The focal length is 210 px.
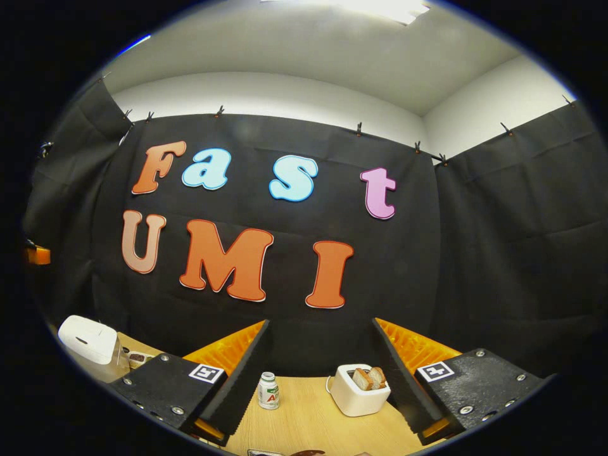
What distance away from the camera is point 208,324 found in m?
0.66

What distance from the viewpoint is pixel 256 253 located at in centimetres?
74.2

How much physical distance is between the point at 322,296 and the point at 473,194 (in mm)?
908

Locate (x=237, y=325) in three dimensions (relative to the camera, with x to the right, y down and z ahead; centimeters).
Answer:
(-26.3, 42.0, 67.4)

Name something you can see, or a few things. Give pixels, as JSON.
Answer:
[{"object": "small white bottle", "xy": [268, 391]}, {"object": "white toaster", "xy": [358, 391]}, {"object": "wooden table", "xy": [306, 417]}, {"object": "closed white rice cooker", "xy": [87, 339]}]

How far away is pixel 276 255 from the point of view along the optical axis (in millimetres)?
754

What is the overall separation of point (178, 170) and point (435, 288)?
136.8 centimetres

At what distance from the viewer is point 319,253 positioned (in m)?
0.78

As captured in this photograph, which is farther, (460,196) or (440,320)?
(460,196)

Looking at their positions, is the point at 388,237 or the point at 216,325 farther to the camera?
the point at 388,237

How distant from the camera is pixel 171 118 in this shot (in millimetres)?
856

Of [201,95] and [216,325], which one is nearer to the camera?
[216,325]

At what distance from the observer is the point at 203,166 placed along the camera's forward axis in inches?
31.48

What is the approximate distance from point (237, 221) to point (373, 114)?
1687mm

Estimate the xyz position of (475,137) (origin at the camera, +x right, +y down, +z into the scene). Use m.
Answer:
(1.190, -0.745, 0.905)

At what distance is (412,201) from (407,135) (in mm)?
1125

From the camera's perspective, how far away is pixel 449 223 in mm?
859

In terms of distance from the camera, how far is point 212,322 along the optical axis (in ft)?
2.19
